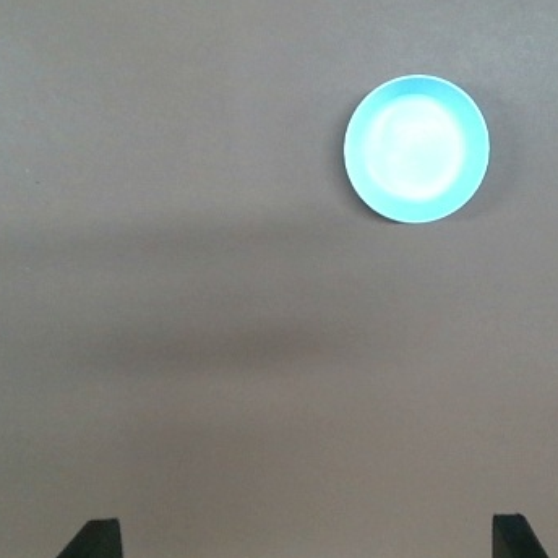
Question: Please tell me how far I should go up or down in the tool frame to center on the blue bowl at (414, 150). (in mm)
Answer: up 144 mm

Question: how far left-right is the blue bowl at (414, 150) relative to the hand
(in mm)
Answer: right 72 mm

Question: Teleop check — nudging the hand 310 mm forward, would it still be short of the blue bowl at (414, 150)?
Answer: yes

